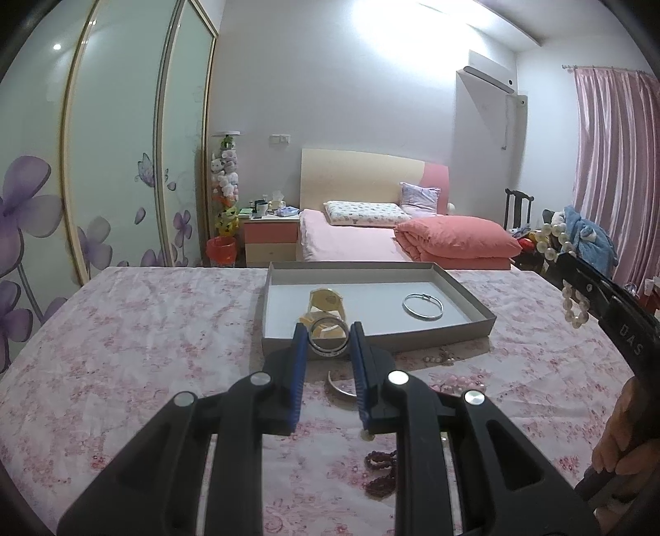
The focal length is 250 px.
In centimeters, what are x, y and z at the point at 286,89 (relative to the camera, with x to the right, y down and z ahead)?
(-37.6, -156.1, 178.2)

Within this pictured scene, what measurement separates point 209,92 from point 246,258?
1.568 m

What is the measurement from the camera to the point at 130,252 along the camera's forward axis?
97.4 centimetres

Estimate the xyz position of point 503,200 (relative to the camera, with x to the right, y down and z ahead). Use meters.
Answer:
(2.132, -0.845, 2.497)

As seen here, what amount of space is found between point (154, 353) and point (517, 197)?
2.928m

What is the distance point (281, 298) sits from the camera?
39.0 cm

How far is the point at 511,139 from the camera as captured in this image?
2205 millimetres

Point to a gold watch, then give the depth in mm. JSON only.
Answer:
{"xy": [325, 303], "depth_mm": 349}

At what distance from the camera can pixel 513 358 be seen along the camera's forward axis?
26.8 cm

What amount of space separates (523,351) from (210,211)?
2300mm

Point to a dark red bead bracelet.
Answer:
(381, 488)

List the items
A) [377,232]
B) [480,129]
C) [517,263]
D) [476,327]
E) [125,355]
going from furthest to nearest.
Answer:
[480,129], [517,263], [377,232], [476,327], [125,355]

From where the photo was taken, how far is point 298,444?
176mm

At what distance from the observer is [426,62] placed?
5.816ft

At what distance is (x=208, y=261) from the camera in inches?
79.88

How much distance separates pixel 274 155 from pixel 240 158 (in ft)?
0.993

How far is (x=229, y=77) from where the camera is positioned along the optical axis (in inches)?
64.46

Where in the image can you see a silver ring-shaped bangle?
(327,338)

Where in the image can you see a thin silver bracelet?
(422, 306)

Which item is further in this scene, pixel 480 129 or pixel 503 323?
pixel 480 129

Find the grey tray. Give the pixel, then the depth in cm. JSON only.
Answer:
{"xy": [478, 307], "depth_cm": 34.7}

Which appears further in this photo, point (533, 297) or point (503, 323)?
point (533, 297)
